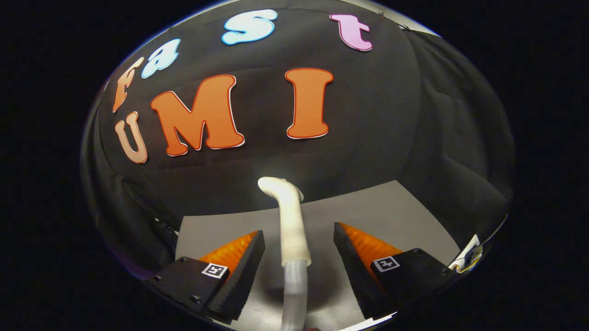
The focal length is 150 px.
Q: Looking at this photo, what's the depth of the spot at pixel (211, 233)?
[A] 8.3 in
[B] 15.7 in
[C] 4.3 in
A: [A] 8.3 in
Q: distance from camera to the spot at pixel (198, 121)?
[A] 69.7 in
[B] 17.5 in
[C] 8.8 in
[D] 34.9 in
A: [B] 17.5 in
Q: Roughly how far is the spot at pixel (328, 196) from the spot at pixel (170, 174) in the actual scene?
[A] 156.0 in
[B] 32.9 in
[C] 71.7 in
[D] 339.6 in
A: [B] 32.9 in
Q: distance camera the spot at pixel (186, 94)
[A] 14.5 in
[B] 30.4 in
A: [A] 14.5 in
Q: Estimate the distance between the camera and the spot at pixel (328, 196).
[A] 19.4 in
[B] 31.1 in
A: [B] 31.1 in
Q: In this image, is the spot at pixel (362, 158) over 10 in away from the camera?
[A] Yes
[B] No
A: [A] Yes
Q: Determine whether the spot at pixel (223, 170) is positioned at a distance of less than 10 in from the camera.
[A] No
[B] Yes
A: [A] No
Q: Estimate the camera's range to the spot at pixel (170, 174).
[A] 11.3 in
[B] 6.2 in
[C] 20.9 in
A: [C] 20.9 in
